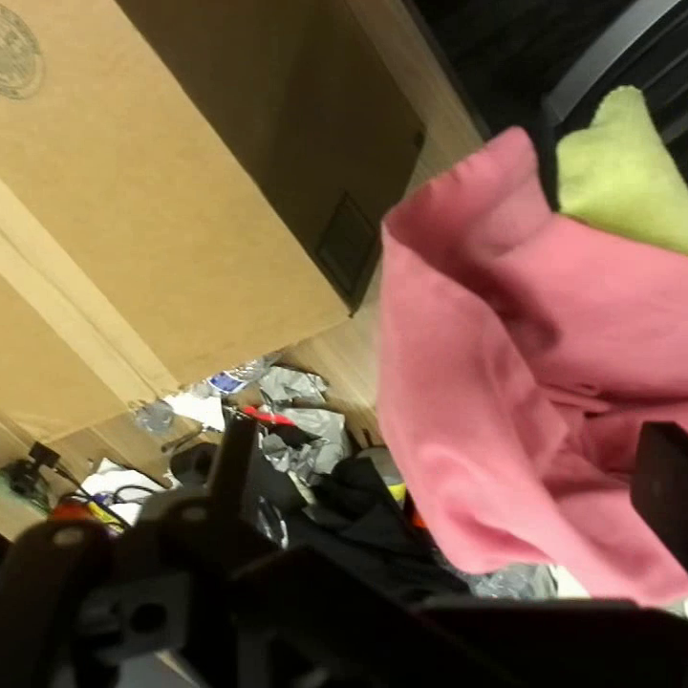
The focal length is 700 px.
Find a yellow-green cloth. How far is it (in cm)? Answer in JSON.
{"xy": [622, 192], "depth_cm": 22.1}
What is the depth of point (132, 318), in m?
0.476
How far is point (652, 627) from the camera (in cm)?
9.2
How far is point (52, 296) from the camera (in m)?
0.485
